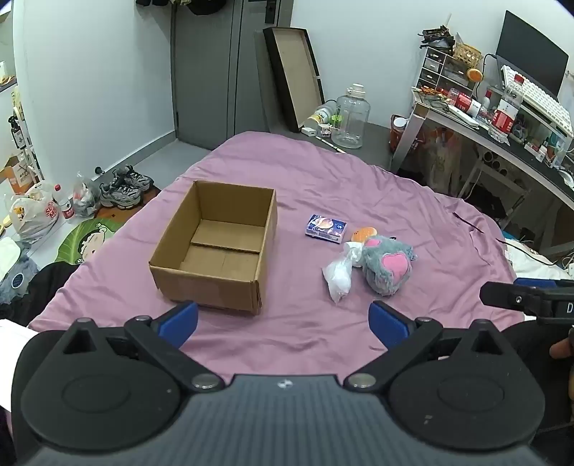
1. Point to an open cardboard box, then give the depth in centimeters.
[215, 251], 45.5 centimeters
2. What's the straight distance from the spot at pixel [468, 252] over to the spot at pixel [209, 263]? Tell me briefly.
They're about 55.8 centimeters apart.
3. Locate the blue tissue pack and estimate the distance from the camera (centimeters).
[325, 228], 49.3 centimeters
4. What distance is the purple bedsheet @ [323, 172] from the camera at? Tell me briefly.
About 65.4 centimeters from the camera.
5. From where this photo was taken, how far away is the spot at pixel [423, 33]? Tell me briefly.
The camera is 67.2 centimeters from the spot at pixel [423, 33].
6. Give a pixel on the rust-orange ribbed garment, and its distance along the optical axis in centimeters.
I can't spot any rust-orange ribbed garment.
